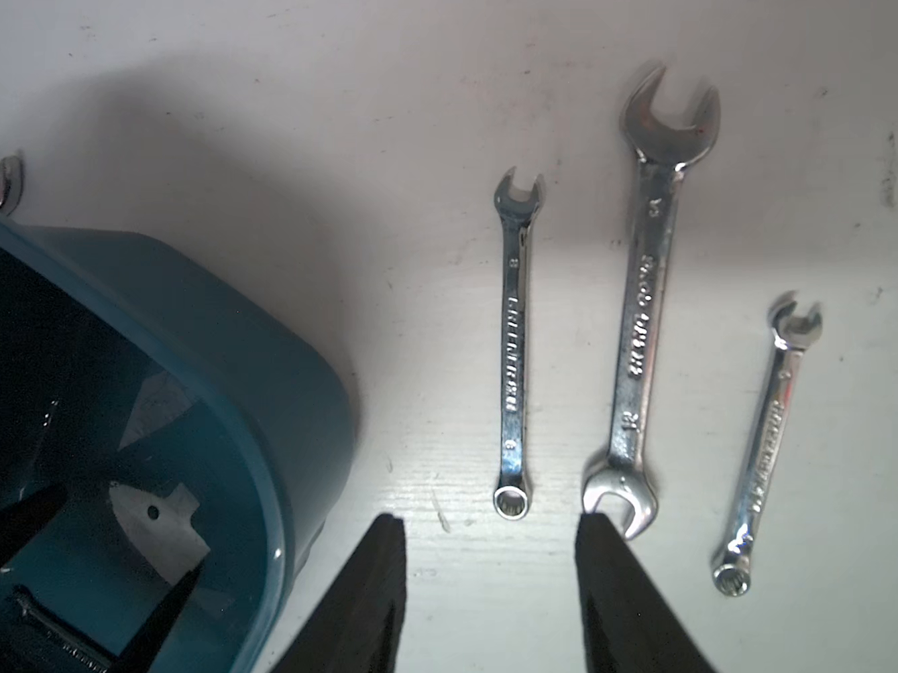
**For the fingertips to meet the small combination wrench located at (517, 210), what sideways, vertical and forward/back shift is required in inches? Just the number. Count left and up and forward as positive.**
(-0.4, 1.4, 3.6)

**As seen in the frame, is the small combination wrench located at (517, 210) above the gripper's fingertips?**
yes

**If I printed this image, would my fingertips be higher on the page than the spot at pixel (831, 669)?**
yes

